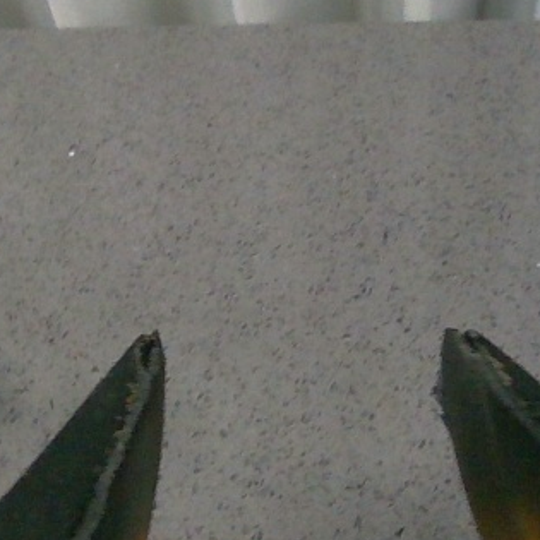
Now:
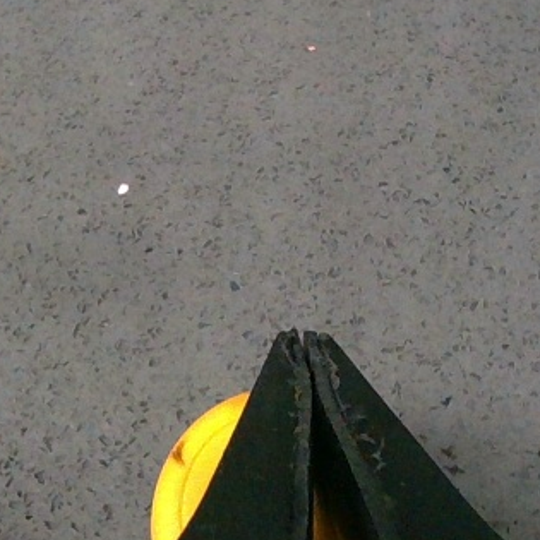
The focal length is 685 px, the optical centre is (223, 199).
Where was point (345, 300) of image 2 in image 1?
[315, 443]
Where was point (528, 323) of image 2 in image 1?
hidden
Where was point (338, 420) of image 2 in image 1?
on the gripper
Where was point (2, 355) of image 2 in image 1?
hidden
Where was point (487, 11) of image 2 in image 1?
[434, 169]
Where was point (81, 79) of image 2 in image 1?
[92, 245]
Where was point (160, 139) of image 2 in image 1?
[159, 300]
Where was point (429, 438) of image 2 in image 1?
out of view
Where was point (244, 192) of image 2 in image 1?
[230, 347]
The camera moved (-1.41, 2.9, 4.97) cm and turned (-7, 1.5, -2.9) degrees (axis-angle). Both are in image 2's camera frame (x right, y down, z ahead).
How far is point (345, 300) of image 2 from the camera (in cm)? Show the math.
In image 1: (315, 443)
Lens distortion: small
With the camera's turn undone = (315, 443) rotated by (7, -1.5, 2.9) degrees = (284, 355)
Disparity in x = 284 - 345 = -61 px
Pixels from centre = 284 - 223 = 61 px
Depth = (focal length * move right - pixels from centre * move ahead) / disparity = (685 * (-1.41) - 61 * 4.97) / (-61) = (-965.85 - 303.17) / (-61) = -1269.02 / (-61) = 20.8 cm
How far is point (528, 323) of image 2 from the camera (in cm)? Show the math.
In image 1: hidden, so can't triangulate
Depth by eye ≈ 19.7 cm
